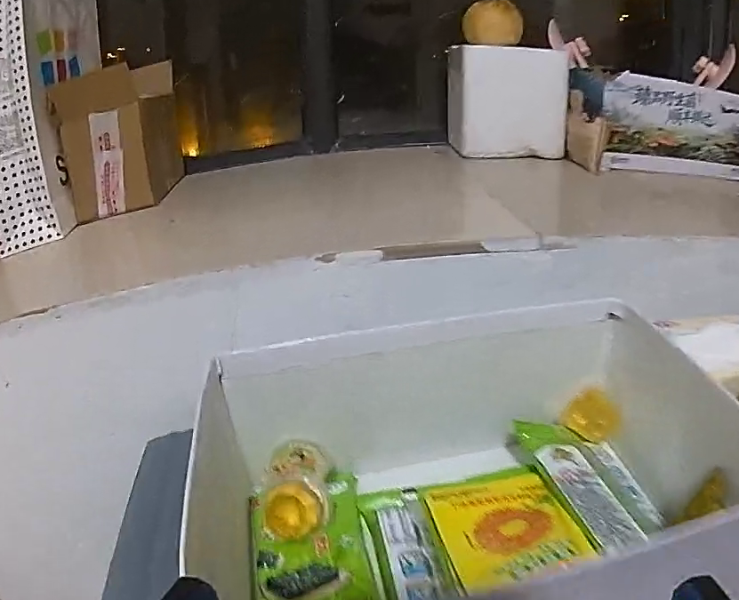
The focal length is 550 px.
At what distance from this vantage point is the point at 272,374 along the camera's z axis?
34.6cm

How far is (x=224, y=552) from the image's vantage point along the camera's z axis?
25.0 centimetres

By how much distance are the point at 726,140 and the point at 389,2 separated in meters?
0.606

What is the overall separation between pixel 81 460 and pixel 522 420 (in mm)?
435

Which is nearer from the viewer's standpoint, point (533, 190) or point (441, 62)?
point (533, 190)

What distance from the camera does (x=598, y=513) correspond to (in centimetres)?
29.0

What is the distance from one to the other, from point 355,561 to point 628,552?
0.177 m

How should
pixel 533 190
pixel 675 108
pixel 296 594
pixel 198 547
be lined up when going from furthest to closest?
pixel 675 108 → pixel 533 190 → pixel 296 594 → pixel 198 547

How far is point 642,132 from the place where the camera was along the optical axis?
72.7 cm

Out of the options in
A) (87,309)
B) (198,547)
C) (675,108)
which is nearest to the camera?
(198,547)

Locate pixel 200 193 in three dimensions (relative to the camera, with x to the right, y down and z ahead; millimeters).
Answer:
(-241, -159, 751)

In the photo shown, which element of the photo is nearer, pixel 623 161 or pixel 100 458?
pixel 100 458

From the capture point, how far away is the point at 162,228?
60.5 cm

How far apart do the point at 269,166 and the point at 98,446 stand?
525 mm

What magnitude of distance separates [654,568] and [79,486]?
0.551 metres

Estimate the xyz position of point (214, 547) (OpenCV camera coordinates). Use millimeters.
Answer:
(-77, 113, 235)

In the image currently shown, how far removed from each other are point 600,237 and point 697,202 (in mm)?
254

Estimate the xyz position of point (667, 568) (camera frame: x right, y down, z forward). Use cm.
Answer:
(12.2, 10.7, 18.1)

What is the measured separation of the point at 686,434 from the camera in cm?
28.8

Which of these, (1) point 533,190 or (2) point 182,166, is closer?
(1) point 533,190

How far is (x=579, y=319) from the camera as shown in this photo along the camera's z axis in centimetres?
36.5

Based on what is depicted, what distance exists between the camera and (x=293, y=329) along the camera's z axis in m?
0.472

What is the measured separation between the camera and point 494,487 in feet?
1.083
